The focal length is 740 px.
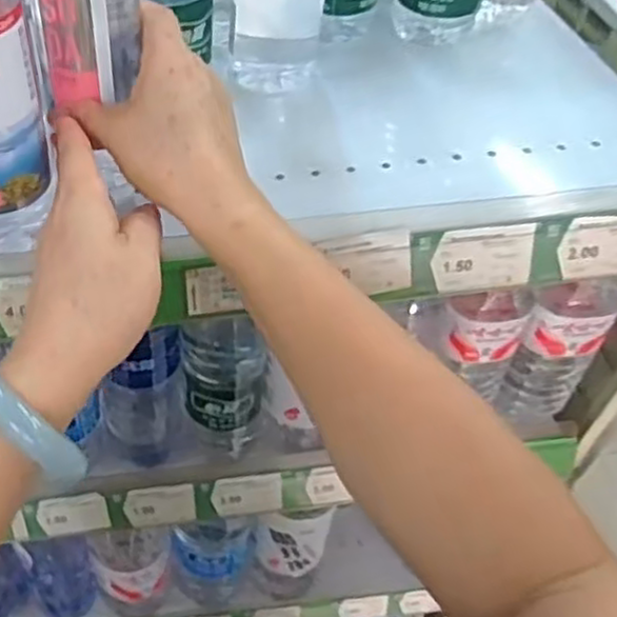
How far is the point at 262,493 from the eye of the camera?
64.8cm

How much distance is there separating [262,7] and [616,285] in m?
0.312

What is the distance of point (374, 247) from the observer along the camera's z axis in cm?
43.5

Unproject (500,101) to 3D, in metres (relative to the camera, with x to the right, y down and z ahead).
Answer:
(0.126, -0.145, 0.540)

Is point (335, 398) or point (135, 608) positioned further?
point (135, 608)

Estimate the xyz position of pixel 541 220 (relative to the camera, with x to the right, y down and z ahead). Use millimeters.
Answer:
(127, -53, 461)

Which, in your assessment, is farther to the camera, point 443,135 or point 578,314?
point 578,314

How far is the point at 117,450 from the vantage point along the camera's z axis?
0.612 meters

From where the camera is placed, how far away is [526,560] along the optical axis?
358 millimetres

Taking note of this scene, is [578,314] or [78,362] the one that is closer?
[78,362]

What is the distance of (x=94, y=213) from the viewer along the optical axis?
30.7 centimetres

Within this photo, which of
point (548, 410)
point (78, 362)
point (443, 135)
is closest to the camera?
point (78, 362)

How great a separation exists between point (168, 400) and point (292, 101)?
25.4 cm

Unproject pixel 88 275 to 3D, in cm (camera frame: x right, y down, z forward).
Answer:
(-9.1, -1.4, 29.5)

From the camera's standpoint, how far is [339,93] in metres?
0.532

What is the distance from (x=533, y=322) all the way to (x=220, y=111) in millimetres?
328

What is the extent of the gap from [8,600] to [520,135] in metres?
0.749

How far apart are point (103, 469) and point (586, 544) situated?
37.6 cm

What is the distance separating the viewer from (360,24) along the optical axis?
575 millimetres

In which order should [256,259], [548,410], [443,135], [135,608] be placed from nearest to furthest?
1. [256,259]
2. [443,135]
3. [548,410]
4. [135,608]

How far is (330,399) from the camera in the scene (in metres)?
0.359

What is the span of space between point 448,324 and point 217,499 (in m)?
0.239

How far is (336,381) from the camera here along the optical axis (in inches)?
13.91
